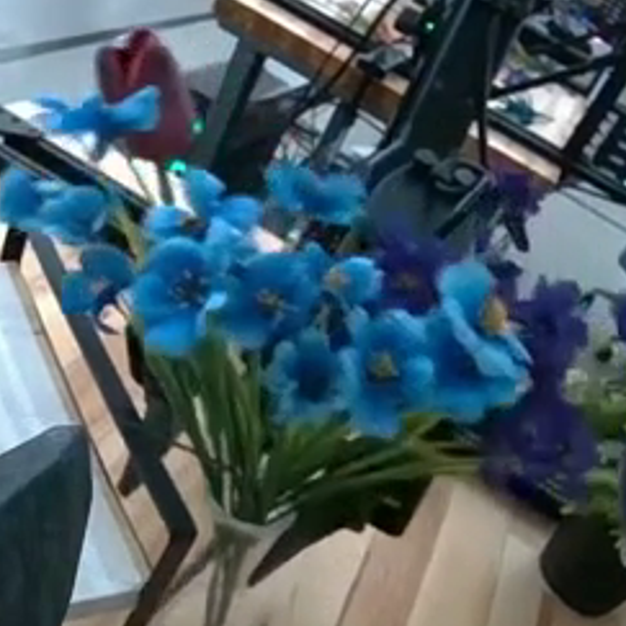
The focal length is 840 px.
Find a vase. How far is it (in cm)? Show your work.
Position in the image: (588, 578)
Edge pixels: (560, 522), (610, 612)
Apparent size = sqrt((610 - 560)^2 + (612 - 522)^2) = 103 px
Actual size: about 7.6 cm
Distance from the camera = focal length * actual size / apparent size = 840 * 7.6 / 103 = 62.0 cm
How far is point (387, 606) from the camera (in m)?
0.553
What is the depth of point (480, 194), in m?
0.472
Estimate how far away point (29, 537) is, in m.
0.087
